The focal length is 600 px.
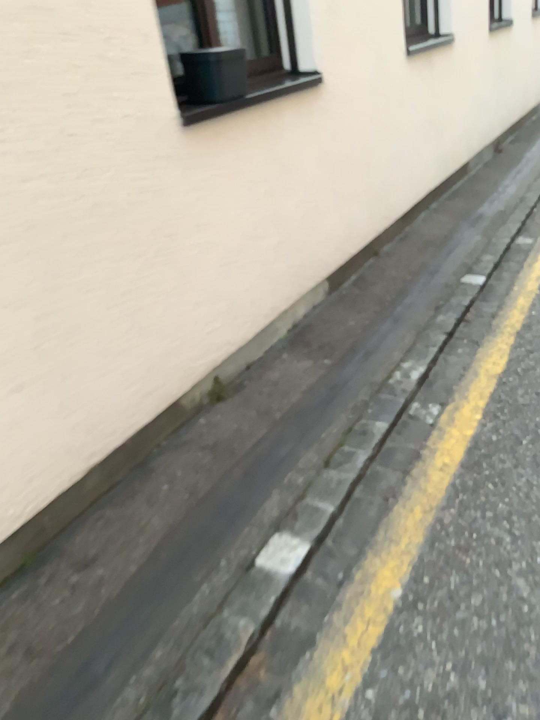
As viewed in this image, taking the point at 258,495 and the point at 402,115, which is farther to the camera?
the point at 402,115

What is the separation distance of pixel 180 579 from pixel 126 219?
114 centimetres

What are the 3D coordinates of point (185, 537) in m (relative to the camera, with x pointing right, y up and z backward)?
(-0.25, -0.56, -1.84)

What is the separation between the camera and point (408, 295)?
11.0ft

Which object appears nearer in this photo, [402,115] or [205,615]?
[205,615]

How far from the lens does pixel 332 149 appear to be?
10.8 ft

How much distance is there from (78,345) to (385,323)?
1651mm

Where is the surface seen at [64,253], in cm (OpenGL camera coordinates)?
(-61, 29, -180)

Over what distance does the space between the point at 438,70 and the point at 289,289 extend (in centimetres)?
290

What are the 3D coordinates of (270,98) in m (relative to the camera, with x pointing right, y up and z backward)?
(0.01, 1.14, -2.70)

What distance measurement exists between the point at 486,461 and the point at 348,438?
0.48 m

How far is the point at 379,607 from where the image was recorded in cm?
156

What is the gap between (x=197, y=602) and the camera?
1614mm

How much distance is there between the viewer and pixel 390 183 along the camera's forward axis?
4.15m

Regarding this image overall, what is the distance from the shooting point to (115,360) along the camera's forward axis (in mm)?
2041

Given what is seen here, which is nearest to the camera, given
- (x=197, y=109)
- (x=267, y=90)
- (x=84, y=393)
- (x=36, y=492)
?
(x=36, y=492)

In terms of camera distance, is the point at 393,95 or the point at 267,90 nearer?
the point at 267,90

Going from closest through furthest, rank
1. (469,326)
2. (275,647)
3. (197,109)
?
(275,647) → (197,109) → (469,326)

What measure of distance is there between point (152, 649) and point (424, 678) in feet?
2.15

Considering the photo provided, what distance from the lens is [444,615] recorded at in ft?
4.94

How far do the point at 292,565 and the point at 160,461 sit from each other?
27.6 inches

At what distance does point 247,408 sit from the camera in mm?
2455

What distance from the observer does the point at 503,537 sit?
67.4 inches
